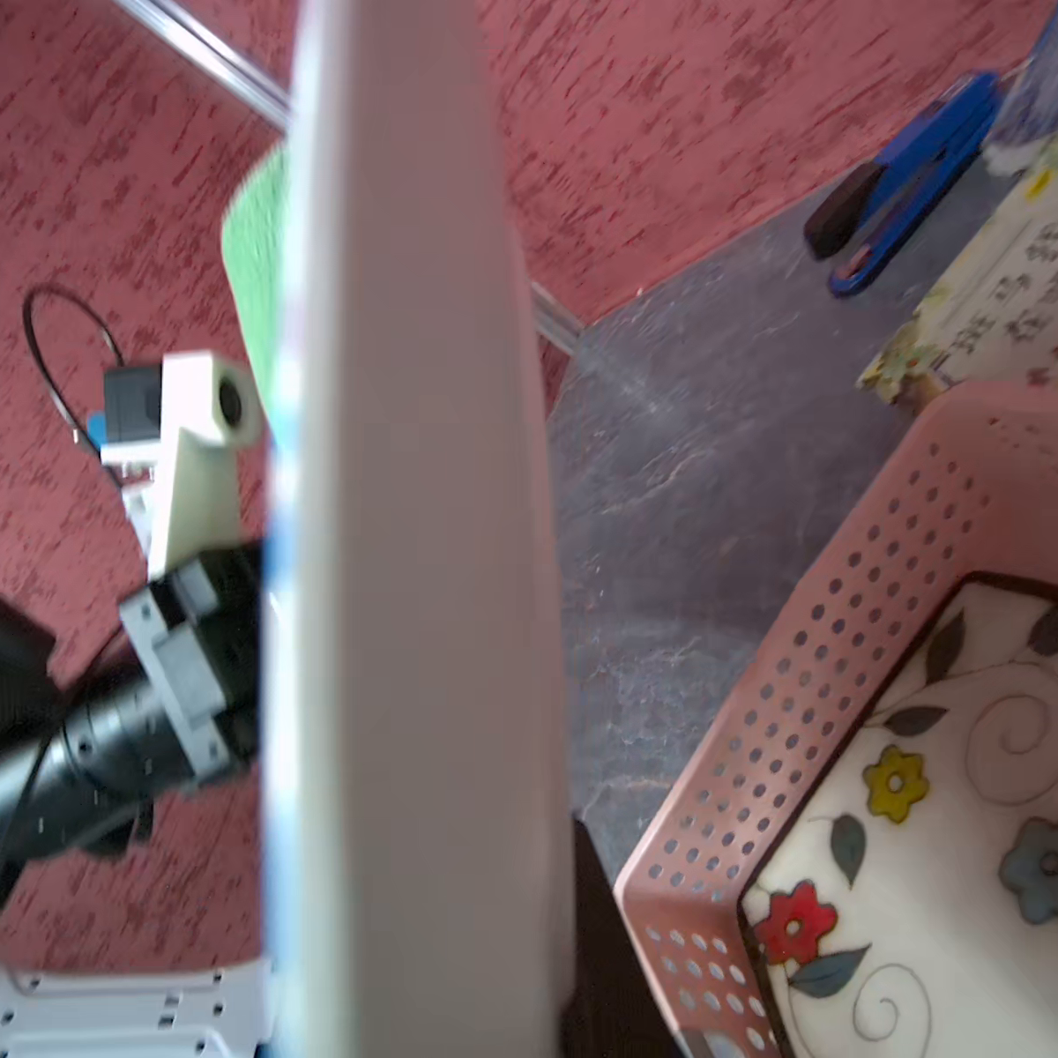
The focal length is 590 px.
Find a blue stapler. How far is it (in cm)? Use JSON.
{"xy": [893, 189], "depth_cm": 42.9}
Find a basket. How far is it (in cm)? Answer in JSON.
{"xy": [1004, 490], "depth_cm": 29.7}
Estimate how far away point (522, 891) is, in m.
0.060
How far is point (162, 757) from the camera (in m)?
0.208
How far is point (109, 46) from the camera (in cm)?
67.7
